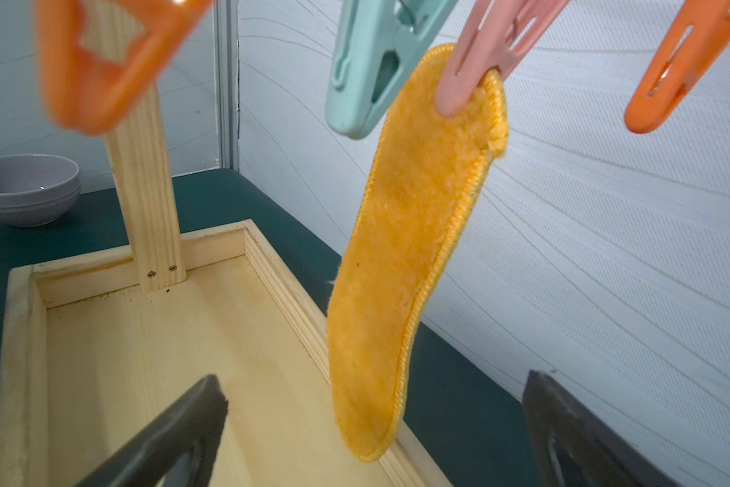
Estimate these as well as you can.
<question>the 3d offset from hand to the orange clip seen at (687, 39) in hand frame</question>
<answer>12.9 cm right / 9.2 cm up / 8.3 cm forward.</answer>
